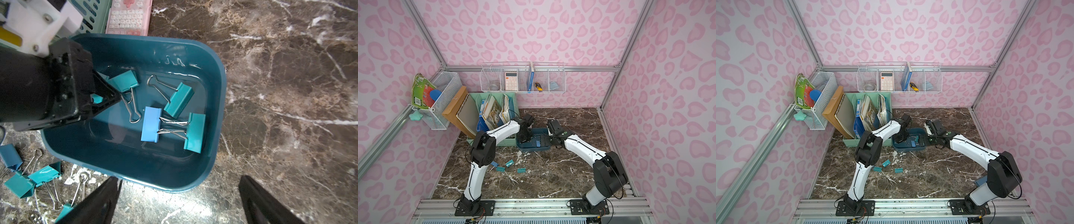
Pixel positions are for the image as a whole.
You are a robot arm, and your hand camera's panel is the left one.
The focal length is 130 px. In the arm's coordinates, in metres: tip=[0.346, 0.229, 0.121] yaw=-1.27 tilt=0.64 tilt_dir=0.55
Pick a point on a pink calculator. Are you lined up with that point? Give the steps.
Pink calculator: pixel (128, 17)
Spot straight below the gripper: (190, 158)
Gap right in the picture ≈ -0.107 m
Gap up in the picture ≈ 0.227 m
Picture right, in the arm's axes = (cos(yaw), sin(yaw)) = (cos(-1.27), sin(-1.27)) = (0.296, -0.955)
Picture up, in the arm's axes = (-sin(yaw), cos(yaw)) = (0.955, 0.296)
Move = gap right × picture right + gap up × picture up = -0.107 × (0.296, -0.955) + 0.227 × (0.955, 0.296) = (0.185, 0.169) m
Target = tip + move = (0.346, 0.229) + (0.185, 0.169) = (0.531, 0.398) m
Distance to move = √(0.185² + 0.169²) = 0.251 m
Lined up (within 0.02 m)? 0.251 ≥ 0.02, so no
